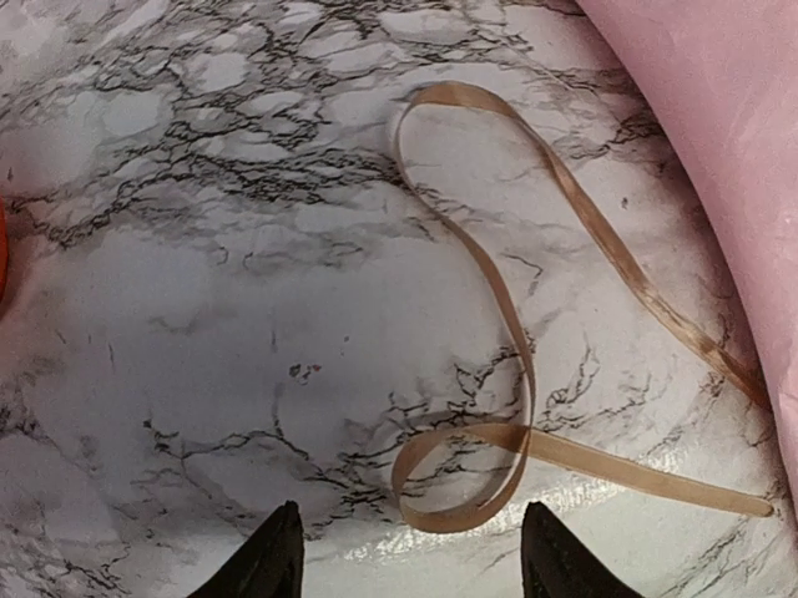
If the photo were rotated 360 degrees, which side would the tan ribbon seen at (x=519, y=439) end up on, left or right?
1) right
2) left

1

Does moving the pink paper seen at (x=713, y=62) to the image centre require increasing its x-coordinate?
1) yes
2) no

2

